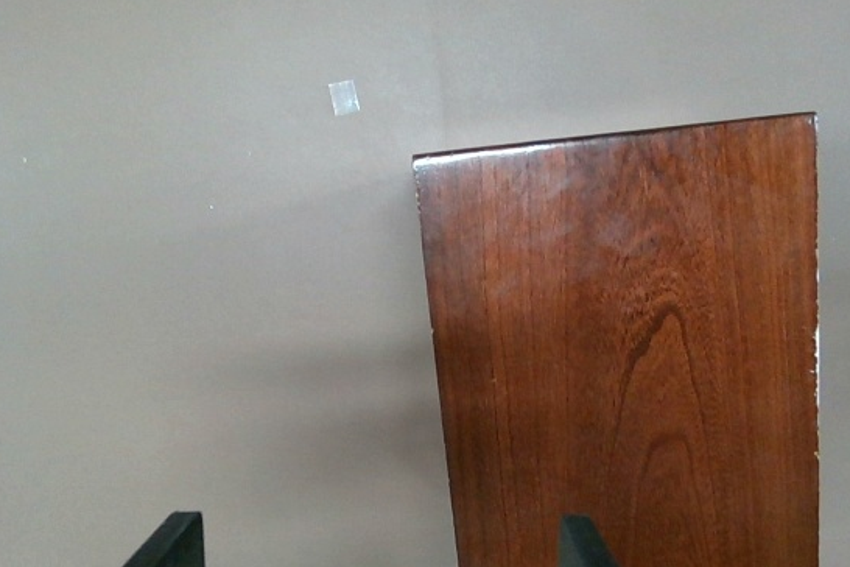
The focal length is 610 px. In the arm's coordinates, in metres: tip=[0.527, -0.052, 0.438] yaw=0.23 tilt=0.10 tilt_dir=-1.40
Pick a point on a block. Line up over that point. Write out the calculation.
Block: pixel (621, 279)
Where the gripper would land: (412, 280)
Gap right in the image ~ 0.140 m
Gap up in the image ~ 0.031 m
Image right, in the arm's axes = (cos(yaw), sin(yaw)) = (cos(0.23), sin(0.23)) = (0.974, 0.228)
Image up, in the arm's axes = (-sin(yaw), cos(yaw)) = (-0.228, 0.974)
Move = gap right * image right + gap up * image up = 0.140 * (0.974, 0.228) + 0.031 * (-0.228, 0.974) = (0.129, 0.062) m
Target = tip + move = (0.527, -0.052) + (0.129, 0.062) = (0.656, 0.010) m
Distance to move = sqrt(0.129**2 + 0.062**2) = 0.143 m
Already lined up (within 0.02 m)? 0.143 >= 0.02, so no
